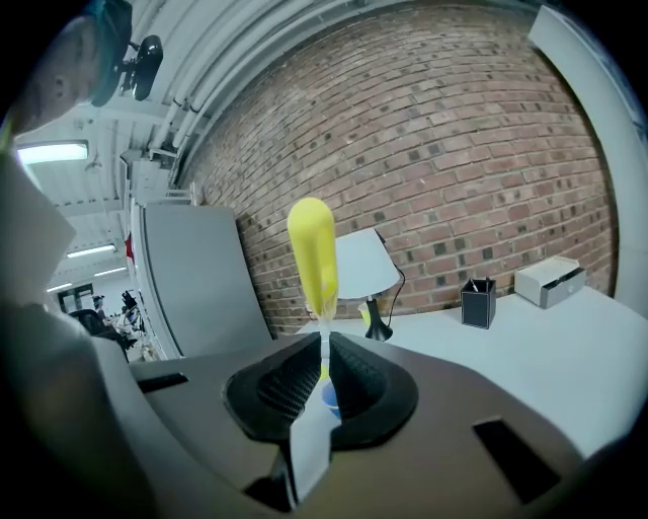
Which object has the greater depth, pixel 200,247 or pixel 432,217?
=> pixel 200,247
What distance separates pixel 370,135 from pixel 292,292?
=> 32.7 in
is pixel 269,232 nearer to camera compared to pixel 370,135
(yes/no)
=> no
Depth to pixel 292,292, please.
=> 32.1 in
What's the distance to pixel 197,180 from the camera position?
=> 46.4 in
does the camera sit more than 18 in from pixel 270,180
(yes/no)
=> yes
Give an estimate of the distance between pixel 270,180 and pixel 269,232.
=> 11.2 in
